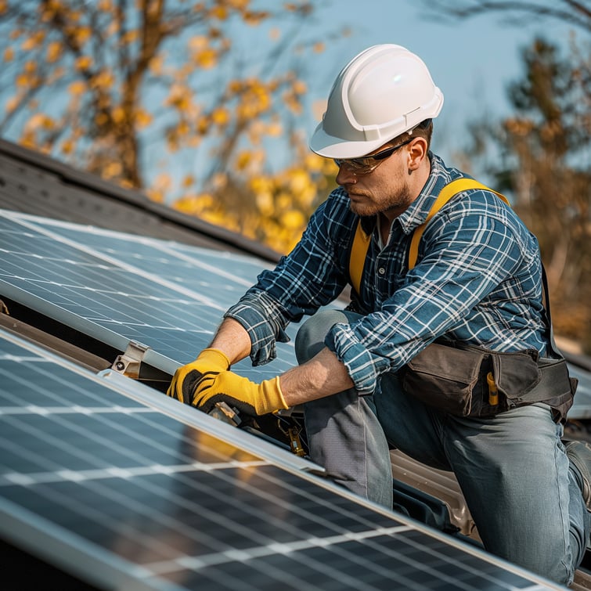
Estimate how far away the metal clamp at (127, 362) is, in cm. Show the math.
Endpoints: (137, 342), (123, 375)
True span: about 15.0 cm
Span in pixels = sqrt((137 - 123)^2 + (375 - 342)^2) = 36 px
Focal length: about 850 px
Distance = focal length * true span / span in pixels = 850 * 15.0 / 36 = 354.2 cm
